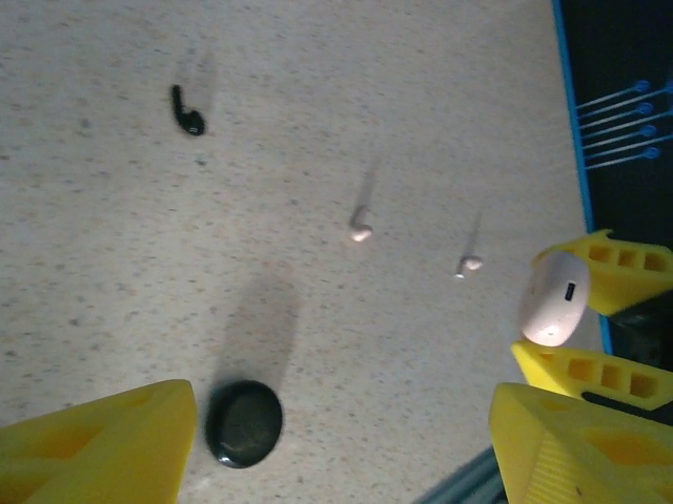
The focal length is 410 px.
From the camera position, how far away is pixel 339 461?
0.30 m

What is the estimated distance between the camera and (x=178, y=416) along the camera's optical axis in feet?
0.27

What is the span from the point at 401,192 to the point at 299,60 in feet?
0.47

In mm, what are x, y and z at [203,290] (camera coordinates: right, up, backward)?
(-81, -24, -249)

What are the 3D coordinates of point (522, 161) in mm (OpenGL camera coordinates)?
(248, 121, -544)

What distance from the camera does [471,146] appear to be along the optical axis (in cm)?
46.6

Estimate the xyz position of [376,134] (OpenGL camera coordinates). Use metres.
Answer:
(0.036, 0.104, -0.365)

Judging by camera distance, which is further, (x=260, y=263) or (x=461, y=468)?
(x=461, y=468)

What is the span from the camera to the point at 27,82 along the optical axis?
20.3cm

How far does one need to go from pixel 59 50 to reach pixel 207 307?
15.9 centimetres

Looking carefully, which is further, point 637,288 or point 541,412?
point 637,288

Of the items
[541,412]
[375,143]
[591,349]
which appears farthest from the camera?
[591,349]

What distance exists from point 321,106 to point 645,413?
28.0cm

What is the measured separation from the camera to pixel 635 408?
0.17 m

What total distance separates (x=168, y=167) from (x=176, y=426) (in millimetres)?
195

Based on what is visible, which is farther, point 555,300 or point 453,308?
point 453,308

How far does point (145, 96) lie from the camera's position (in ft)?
0.79

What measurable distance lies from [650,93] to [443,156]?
468 millimetres

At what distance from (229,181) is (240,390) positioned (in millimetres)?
132

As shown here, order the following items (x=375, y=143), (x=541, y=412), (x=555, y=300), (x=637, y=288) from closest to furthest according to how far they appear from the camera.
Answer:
(x=541, y=412), (x=555, y=300), (x=637, y=288), (x=375, y=143)

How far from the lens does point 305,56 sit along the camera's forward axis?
322mm

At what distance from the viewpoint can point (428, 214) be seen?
0.40m

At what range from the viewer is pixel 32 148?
0.20 meters
